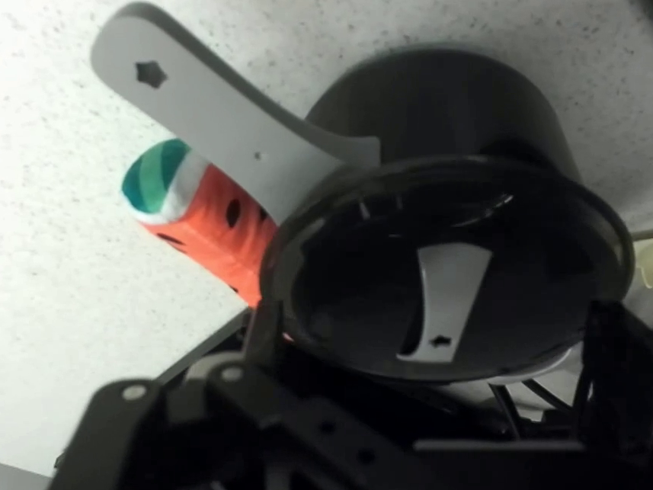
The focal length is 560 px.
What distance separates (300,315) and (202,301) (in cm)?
17.6

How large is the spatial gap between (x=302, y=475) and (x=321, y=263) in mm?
76

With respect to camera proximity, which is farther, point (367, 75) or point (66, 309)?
point (66, 309)

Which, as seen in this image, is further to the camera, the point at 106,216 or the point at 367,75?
the point at 106,216

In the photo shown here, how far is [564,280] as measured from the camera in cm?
16.3

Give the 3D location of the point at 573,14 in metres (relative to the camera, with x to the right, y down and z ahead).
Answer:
(0.084, -0.079, 0.192)

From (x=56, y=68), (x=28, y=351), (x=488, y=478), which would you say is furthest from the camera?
(x=28, y=351)

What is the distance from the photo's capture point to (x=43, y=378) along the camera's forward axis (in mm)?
437

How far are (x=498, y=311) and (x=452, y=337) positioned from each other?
1.9cm

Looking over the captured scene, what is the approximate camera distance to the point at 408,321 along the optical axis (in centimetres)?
17.8

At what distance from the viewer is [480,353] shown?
190 millimetres

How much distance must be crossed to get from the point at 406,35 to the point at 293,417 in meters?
0.153

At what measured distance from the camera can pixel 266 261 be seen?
167mm

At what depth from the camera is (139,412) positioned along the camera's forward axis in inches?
4.00

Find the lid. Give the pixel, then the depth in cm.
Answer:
(383, 275), 16.2 cm

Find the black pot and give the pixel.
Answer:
(443, 109)

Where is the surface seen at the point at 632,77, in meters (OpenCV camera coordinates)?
(0.114, -0.062, 0.209)

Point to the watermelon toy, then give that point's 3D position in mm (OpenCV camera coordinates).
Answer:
(200, 229), at (-44, -5, 196)

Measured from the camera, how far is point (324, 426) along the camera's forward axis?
0.092 m

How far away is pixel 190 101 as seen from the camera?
141 mm
